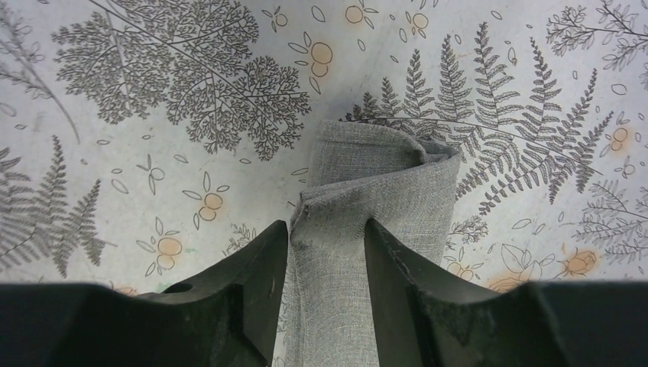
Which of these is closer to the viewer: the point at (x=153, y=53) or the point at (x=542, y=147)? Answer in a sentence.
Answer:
Comparing the point at (x=153, y=53) and the point at (x=542, y=147), the smaller distance from the camera belongs to the point at (x=153, y=53).
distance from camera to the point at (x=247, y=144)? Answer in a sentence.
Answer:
The picture puts the point at (x=247, y=144) at a depth of 0.173m.
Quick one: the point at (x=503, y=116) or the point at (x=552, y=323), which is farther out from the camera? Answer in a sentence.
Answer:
Between the point at (x=552, y=323) and the point at (x=503, y=116), the more distant from the lens is the point at (x=503, y=116).
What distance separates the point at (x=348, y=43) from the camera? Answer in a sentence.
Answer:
The point at (x=348, y=43) sits 0.164m from the camera.
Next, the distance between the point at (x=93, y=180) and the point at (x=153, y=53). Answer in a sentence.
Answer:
From the point at (x=93, y=180) to the point at (x=153, y=53) it is 0.073m.
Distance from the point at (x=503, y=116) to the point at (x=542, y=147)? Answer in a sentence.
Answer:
In the real scene, the point at (x=542, y=147) and the point at (x=503, y=116) are separated by 0.033m, point to point.
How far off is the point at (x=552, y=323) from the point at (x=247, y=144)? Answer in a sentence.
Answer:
The actual distance between the point at (x=247, y=144) and the point at (x=552, y=323) is close to 0.159m.
